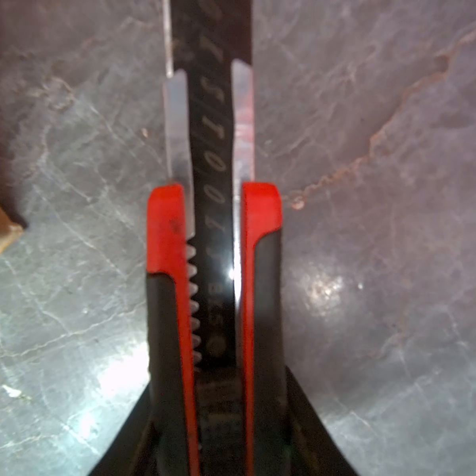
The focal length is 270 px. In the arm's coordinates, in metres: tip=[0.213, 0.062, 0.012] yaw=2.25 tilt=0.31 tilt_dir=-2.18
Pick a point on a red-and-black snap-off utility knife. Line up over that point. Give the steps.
Red-and-black snap-off utility knife: at (223, 415)
Spot straight below the gripper: (215, 373)
Offset right in the picture ≈ 0.004 m
Offset up in the picture ≈ 0.008 m, after correcting for the viewing angle (in raw pixels, the point is below the landing spot)
Picture right, in the arm's axes = (cos(yaw), sin(yaw)) = (cos(2.25), sin(2.25)) = (-0.628, 0.778)
Picture up, in the arm's axes = (-sin(yaw), cos(yaw)) = (-0.778, -0.628)
Move = offset right × picture right + offset up × picture up = 0.004 × (-0.628, 0.778) + 0.008 × (-0.778, -0.628) = (-0.009, -0.002) m
Goal = tip + move = (0.213, 0.062) + (-0.009, -0.002) = (0.204, 0.060) m
Distance to move = √((-0.009)² + (-0.002)²) = 0.009 m
Lined up to begin with (within 0.02 m)? 0.009 < 0.02, so yes
